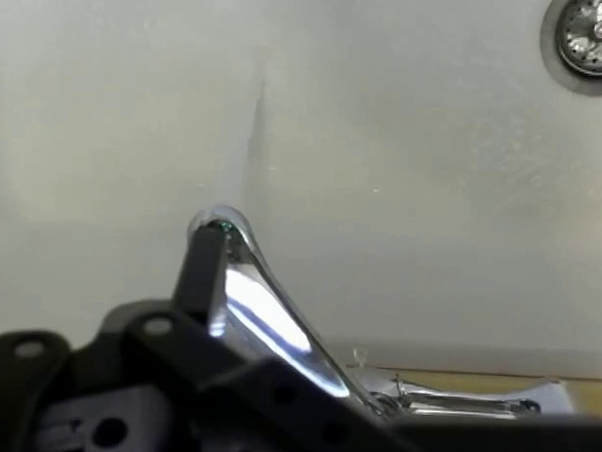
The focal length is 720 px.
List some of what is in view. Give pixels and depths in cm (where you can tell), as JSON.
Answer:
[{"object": "handle", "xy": [470, 403], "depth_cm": 39.9}, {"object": "spout", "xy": [276, 313]}]

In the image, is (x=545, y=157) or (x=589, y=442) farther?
(x=545, y=157)

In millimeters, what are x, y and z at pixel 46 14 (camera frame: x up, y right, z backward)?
(185, -222, -607)

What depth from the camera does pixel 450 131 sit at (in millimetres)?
648

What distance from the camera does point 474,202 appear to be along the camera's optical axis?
670mm

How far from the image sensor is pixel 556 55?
2.045 feet

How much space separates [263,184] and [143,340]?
1.825 feet

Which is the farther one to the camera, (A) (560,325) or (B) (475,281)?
(B) (475,281)

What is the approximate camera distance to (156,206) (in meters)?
0.672

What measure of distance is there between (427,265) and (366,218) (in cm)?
7.1

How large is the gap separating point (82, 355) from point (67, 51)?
56.1 centimetres

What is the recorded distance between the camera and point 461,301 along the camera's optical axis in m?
0.606

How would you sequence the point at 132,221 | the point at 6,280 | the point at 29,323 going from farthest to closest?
1. the point at 132,221
2. the point at 6,280
3. the point at 29,323

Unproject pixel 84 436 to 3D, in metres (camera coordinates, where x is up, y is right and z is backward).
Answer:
(-0.033, -0.034, -0.115)

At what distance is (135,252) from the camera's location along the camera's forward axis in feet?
2.091

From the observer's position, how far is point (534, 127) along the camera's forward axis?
2.121 feet

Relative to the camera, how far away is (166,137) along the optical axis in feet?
2.129

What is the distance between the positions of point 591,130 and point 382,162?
0.188 m
